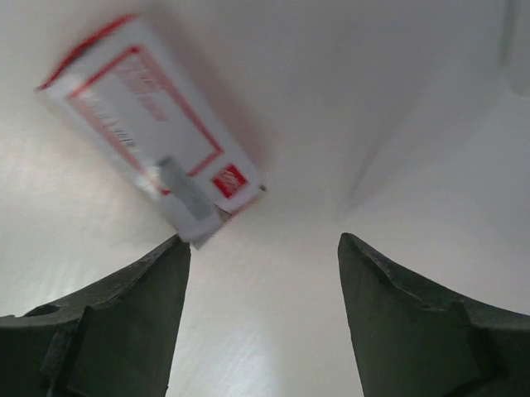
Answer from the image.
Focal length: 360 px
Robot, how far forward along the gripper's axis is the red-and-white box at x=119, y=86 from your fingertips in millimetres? 18 mm more.
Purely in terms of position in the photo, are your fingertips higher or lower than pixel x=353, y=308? In the photo, the fingertips appear higher than pixel x=353, y=308.
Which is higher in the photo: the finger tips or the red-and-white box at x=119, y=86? In the photo, the red-and-white box at x=119, y=86 appears higher than the finger tips.
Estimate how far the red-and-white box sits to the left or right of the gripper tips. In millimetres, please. I'd say 45 mm left.
